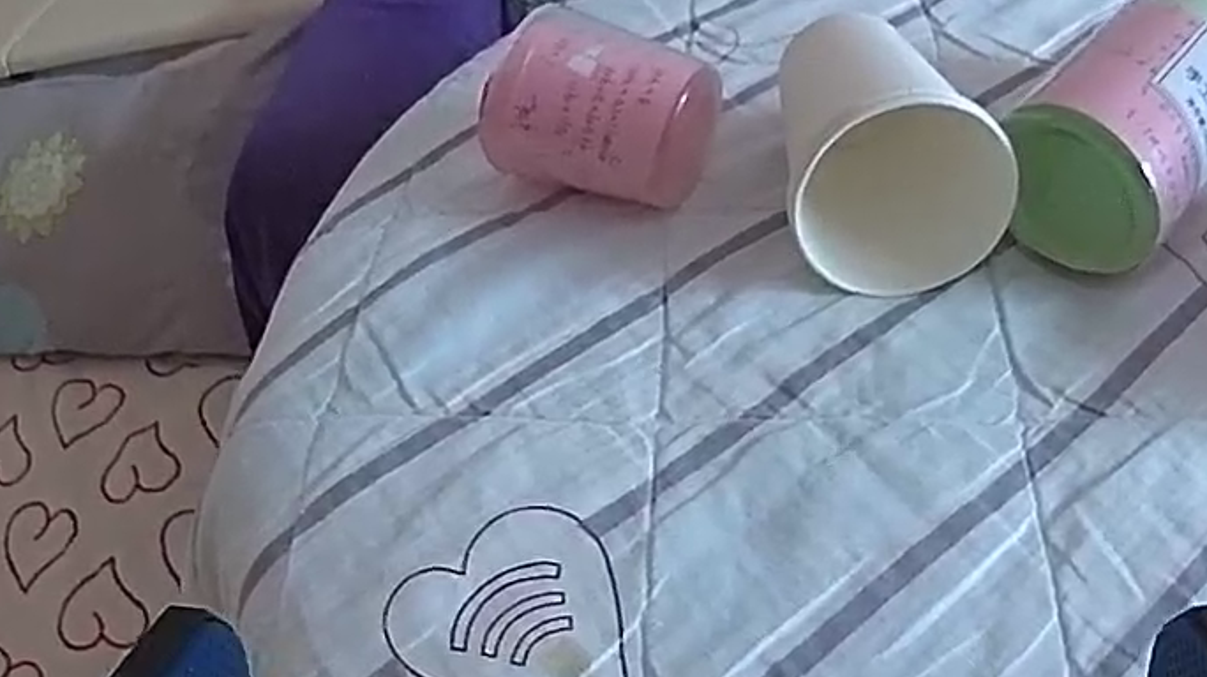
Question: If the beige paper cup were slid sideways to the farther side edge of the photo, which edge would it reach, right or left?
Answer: left

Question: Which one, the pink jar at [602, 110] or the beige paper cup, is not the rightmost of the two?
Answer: the pink jar

